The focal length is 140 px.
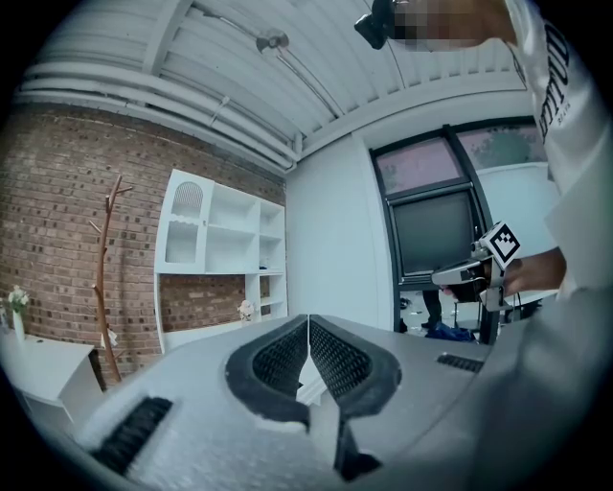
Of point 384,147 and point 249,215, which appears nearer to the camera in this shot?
point 249,215

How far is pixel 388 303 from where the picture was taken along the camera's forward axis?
39.45 inches

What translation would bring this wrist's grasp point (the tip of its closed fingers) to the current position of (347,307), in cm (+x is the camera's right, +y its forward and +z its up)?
(36.2, 110.8, -50.6)

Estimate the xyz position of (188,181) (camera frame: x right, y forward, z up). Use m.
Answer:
(-0.767, 0.745, 0.414)

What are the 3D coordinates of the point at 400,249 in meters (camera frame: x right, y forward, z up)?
(0.916, 1.256, -0.045)

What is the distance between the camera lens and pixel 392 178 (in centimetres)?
138.3

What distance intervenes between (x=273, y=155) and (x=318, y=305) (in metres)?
1.682

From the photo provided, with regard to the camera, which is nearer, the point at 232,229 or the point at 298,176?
the point at 232,229

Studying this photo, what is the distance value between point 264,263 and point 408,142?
204.0 cm

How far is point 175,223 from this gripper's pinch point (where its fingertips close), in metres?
0.982

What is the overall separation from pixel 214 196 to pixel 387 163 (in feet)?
5.982

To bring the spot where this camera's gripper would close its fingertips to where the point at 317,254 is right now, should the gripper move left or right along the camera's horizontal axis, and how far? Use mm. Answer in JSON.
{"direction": "right", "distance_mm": 111}

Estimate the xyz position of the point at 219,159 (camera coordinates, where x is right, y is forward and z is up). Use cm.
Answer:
(-89.0, 123.9, 88.4)

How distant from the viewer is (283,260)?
134.2 centimetres

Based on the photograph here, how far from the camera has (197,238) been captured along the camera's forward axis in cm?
77.3

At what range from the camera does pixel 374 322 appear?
1.050m

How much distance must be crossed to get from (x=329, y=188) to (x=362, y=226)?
0.587m

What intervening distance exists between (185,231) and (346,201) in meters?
1.335

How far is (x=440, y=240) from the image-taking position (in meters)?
1.044

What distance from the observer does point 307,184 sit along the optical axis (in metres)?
1.704

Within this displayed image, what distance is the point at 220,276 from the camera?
114.1 centimetres

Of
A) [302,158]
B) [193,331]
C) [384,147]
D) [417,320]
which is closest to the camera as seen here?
[193,331]

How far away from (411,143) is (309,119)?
1.207m

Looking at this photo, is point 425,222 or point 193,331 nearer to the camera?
point 193,331

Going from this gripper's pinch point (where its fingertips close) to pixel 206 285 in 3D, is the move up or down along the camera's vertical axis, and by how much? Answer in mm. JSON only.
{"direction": "down", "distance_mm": 277}

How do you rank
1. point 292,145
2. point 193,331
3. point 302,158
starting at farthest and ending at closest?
point 302,158 > point 292,145 > point 193,331

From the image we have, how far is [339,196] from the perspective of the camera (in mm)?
1411
